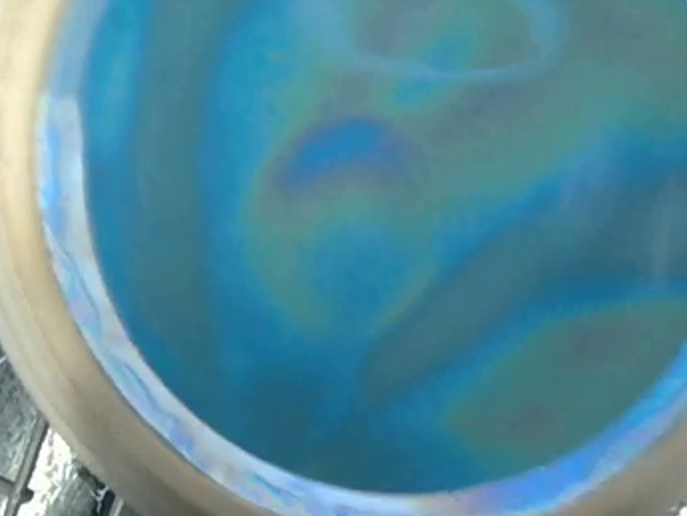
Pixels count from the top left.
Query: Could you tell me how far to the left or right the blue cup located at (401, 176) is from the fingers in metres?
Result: 0.002 m right
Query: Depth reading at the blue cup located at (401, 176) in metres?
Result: 0.077 m
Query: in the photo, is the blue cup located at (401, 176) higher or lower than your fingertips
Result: higher
